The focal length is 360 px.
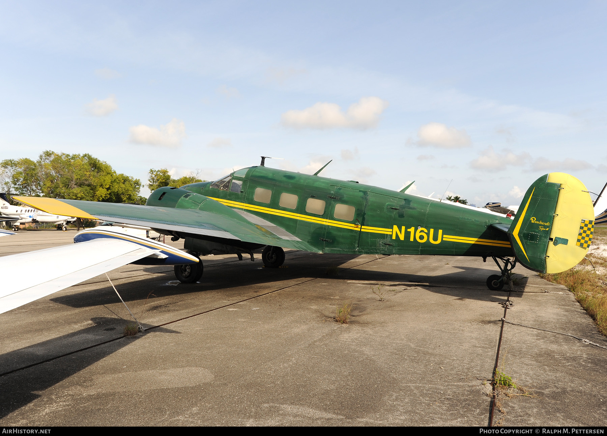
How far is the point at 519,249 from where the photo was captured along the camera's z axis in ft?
32.3

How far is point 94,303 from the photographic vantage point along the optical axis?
29.8ft

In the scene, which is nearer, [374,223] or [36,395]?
[36,395]

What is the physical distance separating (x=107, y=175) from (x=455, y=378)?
78576mm

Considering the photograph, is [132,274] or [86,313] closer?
[86,313]

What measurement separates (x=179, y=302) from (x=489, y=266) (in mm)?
15514

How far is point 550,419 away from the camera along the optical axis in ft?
13.4

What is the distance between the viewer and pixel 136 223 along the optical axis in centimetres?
896

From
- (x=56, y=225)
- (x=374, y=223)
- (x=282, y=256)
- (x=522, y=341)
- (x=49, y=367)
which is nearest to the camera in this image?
(x=49, y=367)

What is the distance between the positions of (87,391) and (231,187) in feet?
32.7

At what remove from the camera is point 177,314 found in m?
8.29

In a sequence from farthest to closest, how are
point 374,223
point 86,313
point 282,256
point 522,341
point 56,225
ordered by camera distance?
1. point 56,225
2. point 282,256
3. point 374,223
4. point 86,313
5. point 522,341

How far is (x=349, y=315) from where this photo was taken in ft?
27.6

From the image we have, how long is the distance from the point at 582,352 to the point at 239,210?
10.8m

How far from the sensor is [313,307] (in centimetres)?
918

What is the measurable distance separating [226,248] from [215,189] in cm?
323

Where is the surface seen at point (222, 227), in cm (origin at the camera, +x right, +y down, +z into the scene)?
(-251, 30, 1105)

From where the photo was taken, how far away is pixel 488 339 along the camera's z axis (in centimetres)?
682

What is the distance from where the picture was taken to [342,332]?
7184mm

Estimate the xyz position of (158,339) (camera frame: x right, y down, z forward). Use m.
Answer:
(-2.67, 2.23, 6.57)

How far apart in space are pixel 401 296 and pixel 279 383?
6.50 metres

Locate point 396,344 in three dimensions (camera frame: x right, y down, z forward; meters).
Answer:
(1.70, 2.32, 6.55)

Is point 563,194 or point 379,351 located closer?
point 379,351
